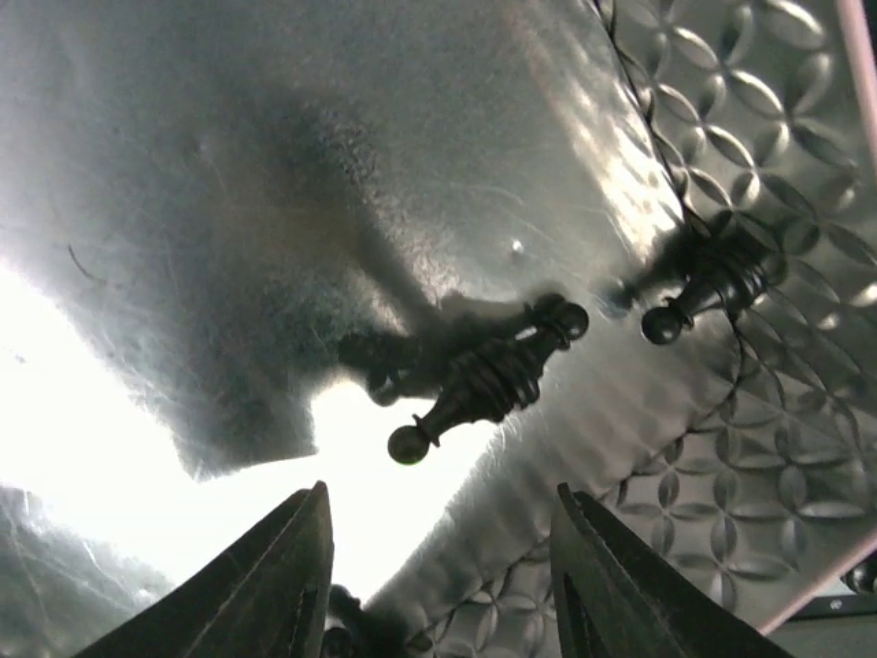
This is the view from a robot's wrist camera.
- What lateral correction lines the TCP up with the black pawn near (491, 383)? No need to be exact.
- 8mm right
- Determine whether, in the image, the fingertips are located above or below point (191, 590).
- above
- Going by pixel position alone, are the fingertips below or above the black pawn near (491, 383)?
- below
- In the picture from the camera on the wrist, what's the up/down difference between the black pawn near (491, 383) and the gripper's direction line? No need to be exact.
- 20mm up
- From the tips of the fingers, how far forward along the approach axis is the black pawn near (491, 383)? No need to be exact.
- 14mm
